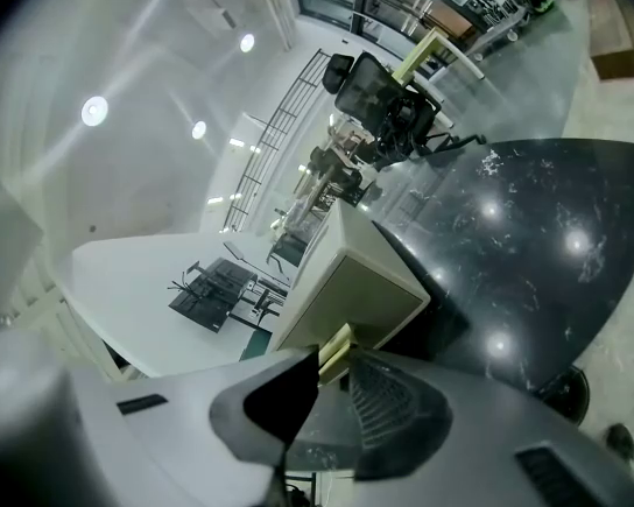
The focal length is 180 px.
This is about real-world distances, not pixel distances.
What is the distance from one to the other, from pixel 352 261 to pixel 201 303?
2.301 meters

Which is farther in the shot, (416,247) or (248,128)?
(248,128)

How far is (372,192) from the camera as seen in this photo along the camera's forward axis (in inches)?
15.42

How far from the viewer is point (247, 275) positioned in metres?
2.551

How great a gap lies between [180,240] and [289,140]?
4.132m

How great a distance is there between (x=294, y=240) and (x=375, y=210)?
2962 millimetres

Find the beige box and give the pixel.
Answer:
(364, 236)

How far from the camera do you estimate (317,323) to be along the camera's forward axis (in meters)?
0.102

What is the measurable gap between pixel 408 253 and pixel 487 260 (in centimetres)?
7.7

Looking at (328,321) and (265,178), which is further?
(265,178)

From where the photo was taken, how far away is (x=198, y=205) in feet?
19.264

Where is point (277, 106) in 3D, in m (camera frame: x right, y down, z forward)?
(-1.308, -4.565, 4.581)

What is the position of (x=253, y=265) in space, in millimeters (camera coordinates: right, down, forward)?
(-1123, 201, 3041)

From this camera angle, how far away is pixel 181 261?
7.514ft

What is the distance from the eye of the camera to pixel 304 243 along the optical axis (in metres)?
3.154

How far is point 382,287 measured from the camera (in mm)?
87

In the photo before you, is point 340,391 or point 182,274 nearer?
point 340,391

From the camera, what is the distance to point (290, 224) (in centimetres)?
278.9
